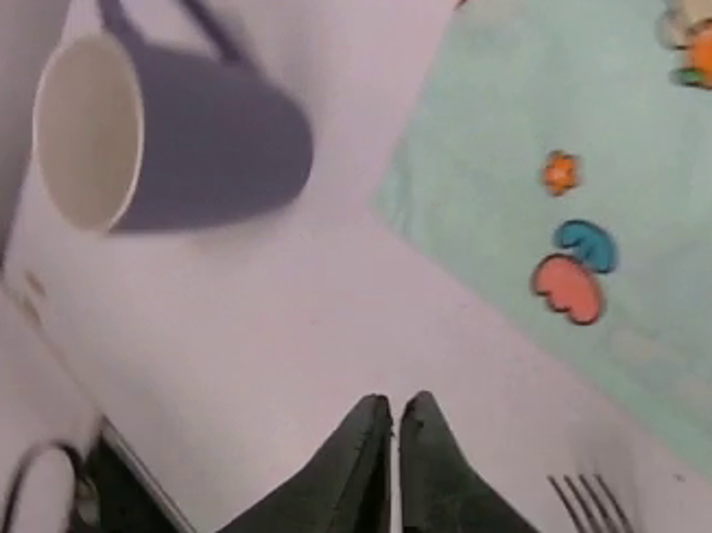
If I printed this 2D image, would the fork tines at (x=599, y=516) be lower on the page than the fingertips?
Yes.
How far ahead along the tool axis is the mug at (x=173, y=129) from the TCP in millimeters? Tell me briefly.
179 millimetres forward.
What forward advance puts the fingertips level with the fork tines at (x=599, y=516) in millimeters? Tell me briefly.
About 63 millimetres along the axis.
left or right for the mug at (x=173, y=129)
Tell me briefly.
Left for the mug at (x=173, y=129).
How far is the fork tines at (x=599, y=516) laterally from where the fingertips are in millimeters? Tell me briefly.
70 millimetres to the right, more or less.
